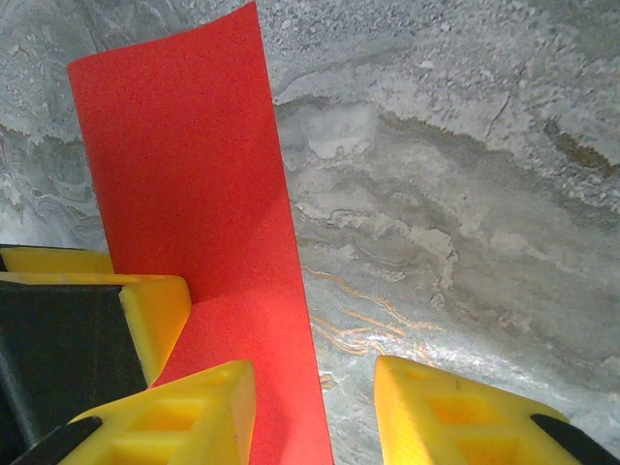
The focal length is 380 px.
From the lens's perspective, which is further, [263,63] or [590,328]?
[263,63]

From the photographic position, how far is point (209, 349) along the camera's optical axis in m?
0.168

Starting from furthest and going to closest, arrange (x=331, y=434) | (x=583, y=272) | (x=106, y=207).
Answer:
(x=106, y=207) → (x=331, y=434) → (x=583, y=272)

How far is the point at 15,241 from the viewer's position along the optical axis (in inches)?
11.10

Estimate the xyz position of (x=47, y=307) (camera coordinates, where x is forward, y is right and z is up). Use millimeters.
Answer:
(105, -74, -21)

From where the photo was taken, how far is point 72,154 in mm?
210

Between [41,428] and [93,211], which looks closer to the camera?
[41,428]

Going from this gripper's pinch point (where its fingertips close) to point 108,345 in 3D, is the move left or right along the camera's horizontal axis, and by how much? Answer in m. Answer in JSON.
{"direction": "left", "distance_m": 0.064}

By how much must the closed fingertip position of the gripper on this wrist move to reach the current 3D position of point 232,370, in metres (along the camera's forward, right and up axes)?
(-0.011, -0.018, 0.005)

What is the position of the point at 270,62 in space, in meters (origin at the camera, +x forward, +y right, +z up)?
(0.125, -0.013, 0.057)

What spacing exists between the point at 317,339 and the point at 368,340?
21 mm

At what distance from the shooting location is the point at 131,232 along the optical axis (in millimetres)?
179

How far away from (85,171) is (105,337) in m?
0.126

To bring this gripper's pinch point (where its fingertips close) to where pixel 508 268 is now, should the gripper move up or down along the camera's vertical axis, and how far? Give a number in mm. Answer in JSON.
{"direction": "up", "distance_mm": 26}

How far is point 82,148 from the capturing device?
7.95 inches

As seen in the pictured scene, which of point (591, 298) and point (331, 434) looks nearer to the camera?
point (591, 298)

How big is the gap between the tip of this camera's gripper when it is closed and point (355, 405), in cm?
5.0

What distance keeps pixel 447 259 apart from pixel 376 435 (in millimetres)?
70

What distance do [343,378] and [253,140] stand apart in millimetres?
90

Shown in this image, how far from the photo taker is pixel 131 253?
0.595 feet

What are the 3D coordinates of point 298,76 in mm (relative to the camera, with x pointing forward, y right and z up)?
(120, -4, 50)

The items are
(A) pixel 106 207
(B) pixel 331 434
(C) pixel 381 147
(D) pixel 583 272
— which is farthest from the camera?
(A) pixel 106 207

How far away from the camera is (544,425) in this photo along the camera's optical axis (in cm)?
6.0

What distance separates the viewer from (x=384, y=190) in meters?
0.112

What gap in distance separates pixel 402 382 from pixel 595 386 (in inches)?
2.11

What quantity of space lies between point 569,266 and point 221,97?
12.2 centimetres

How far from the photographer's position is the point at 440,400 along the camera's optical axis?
0.232ft
